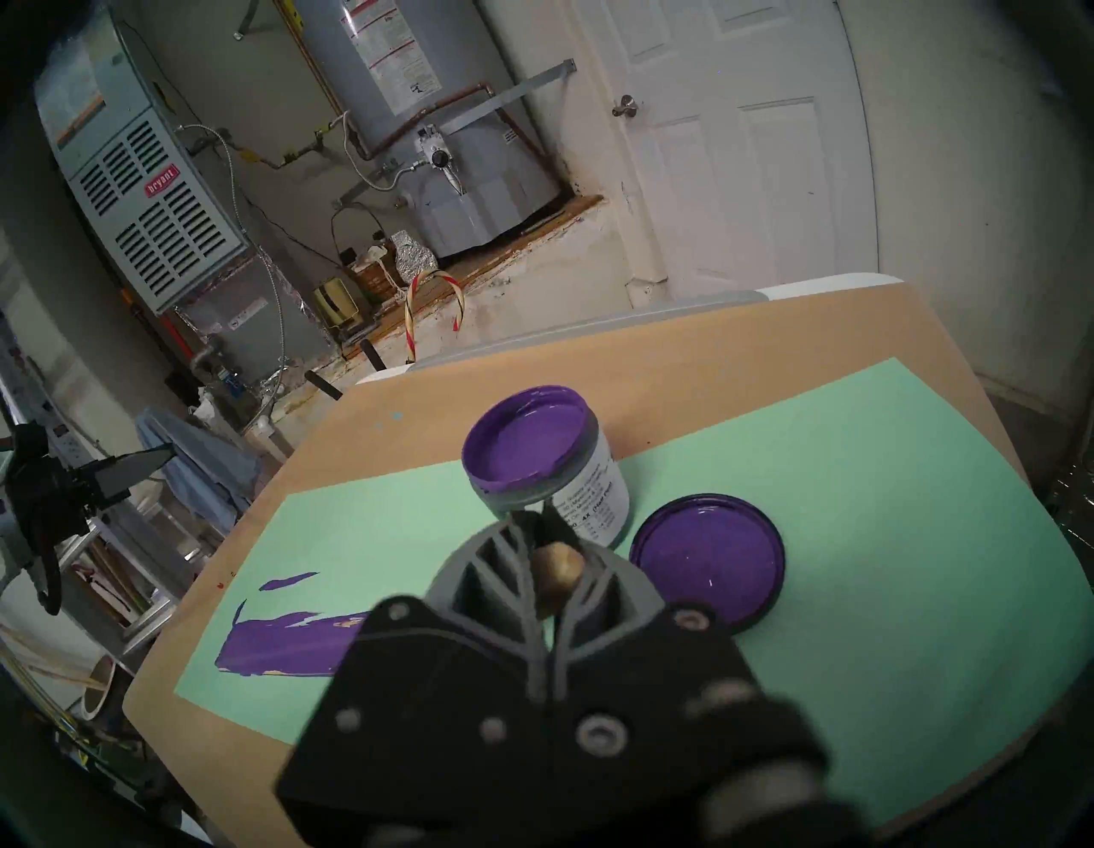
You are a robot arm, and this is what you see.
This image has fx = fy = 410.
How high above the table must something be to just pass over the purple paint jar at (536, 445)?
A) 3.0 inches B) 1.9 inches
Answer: A
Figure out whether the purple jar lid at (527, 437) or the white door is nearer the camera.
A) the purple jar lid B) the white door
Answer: A
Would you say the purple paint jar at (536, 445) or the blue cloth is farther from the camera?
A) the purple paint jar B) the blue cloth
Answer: B
